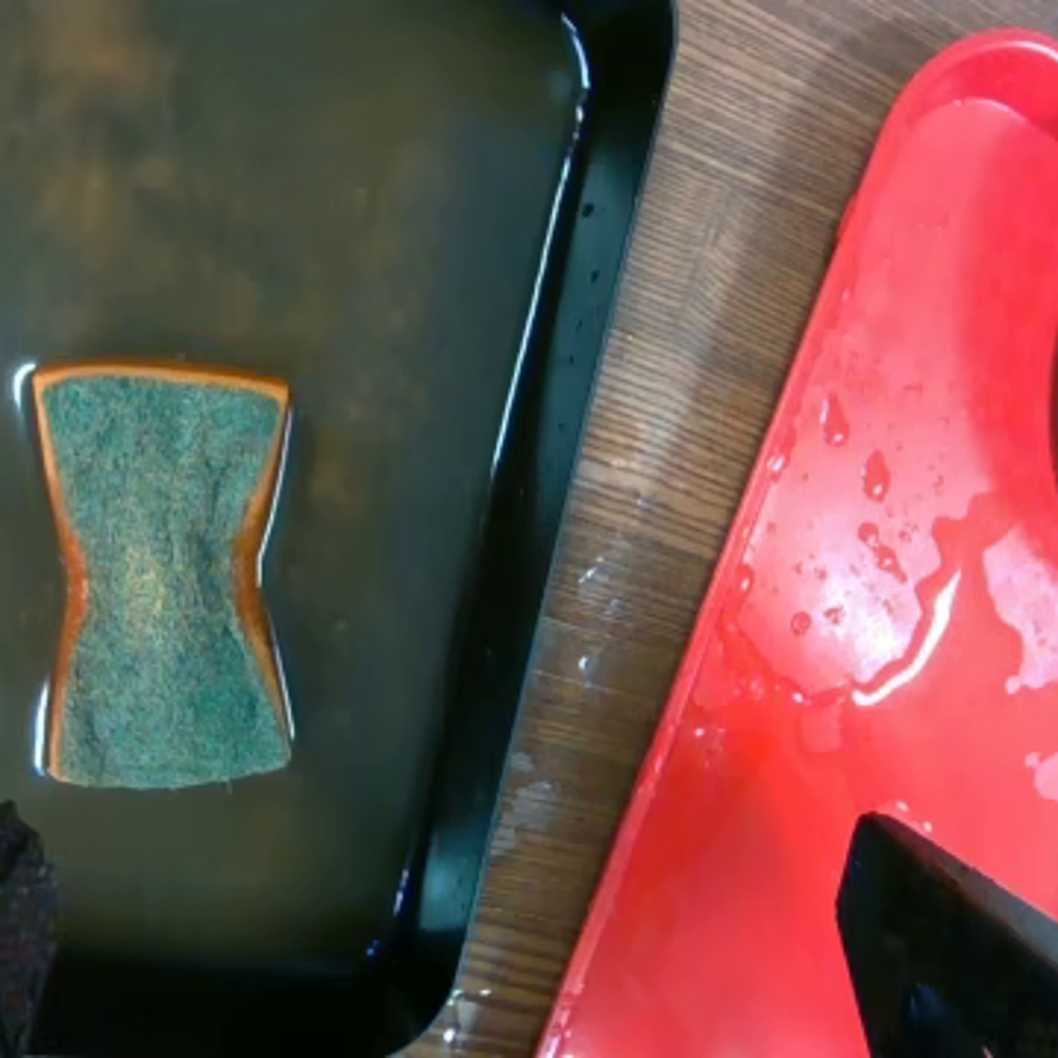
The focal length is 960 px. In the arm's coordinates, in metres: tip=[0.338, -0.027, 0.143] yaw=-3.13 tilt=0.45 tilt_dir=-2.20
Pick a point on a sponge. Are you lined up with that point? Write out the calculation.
Sponge: at (166, 574)
Going straight down, the gripper lands at: (275, 608)
Error right in the image: about -0.026 m
Error up in the image: about 0.013 m
Image right, in the arm's axes = (cos(yaw), sin(yaw)) = (cos(-3.13), sin(-3.13)) = (-1.000, -0.012)
Image up, in the arm's axes = (-sin(yaw), cos(yaw)) = (0.012, -1.000)
Move = error right * image right + error up * image up = -0.026 * (-1.000, -0.012) + 0.013 * (0.012, -1.000) = (0.026, -0.013) m
New position = tip + move = (0.338, -0.027) + (0.026, -0.013) = (0.364, -0.040) m
Length of the move = sqrt(0.026^2 + (-0.013)^2) = 0.029 m
Lined up (within 0.02 m)? 0.029 >= 0.02, so no
